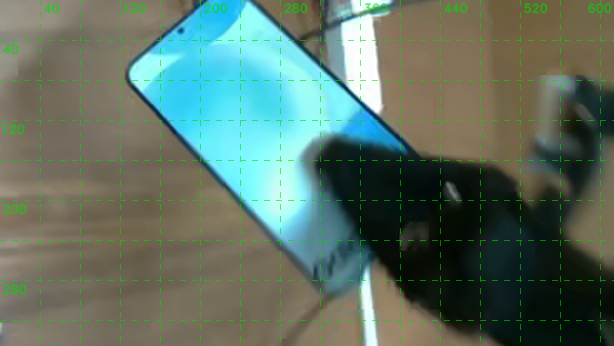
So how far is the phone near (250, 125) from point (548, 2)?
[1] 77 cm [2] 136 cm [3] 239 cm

[1]

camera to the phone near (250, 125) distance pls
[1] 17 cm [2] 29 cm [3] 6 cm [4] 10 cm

[2]

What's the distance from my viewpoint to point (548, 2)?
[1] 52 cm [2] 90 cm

[2]

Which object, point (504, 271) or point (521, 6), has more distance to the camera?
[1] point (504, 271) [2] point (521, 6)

[2]

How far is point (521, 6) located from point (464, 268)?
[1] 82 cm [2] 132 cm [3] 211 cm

[1]

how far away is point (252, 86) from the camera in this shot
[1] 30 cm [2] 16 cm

[1]

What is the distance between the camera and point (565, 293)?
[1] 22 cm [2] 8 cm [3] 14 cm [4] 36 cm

[1]

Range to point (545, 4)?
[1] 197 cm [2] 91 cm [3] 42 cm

[2]

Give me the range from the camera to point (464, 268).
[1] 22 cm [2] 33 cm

[1]

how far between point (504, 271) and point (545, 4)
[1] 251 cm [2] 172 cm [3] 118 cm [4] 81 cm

[4]

